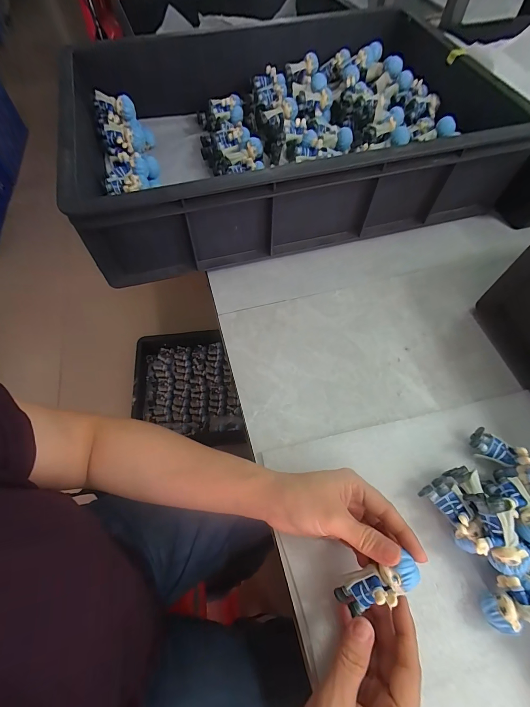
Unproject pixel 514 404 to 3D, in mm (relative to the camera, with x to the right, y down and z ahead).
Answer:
(278, 61, 350)

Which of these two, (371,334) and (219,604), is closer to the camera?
(371,334)

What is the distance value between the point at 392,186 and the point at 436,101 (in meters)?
0.260

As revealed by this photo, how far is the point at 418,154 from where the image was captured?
0.389 m

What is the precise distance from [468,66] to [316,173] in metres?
0.381

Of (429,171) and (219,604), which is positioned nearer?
(429,171)

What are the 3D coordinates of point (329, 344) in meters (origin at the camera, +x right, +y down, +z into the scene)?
(0.079, -0.006, 0.391)

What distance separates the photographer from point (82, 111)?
0.511 metres

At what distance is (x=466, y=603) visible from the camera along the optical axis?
0.819 ft

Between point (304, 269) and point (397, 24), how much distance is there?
1.710 ft

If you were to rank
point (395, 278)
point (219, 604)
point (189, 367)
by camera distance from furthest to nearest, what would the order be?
point (189, 367) > point (219, 604) > point (395, 278)

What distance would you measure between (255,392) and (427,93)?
58.2 cm

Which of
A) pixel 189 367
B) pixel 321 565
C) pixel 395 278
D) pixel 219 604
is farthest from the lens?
pixel 189 367

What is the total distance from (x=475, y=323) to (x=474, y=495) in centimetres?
24.2

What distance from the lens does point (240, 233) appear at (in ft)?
1.344

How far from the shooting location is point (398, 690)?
18.1cm

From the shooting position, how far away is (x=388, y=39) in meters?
0.621

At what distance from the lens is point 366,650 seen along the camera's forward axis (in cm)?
19.7

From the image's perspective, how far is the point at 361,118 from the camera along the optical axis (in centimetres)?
54.2

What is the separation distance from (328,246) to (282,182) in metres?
0.136

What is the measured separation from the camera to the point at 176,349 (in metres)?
1.218

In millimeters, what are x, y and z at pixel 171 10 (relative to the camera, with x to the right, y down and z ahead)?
(-220, -788, 790)

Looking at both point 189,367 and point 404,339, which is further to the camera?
point 189,367
